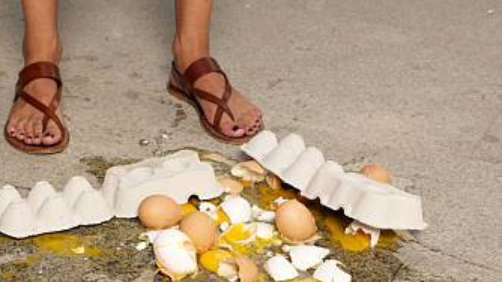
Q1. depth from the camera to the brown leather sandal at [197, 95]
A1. 8.0ft.

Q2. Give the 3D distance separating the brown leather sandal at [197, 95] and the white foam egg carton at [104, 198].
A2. It comes to 1.2ft.

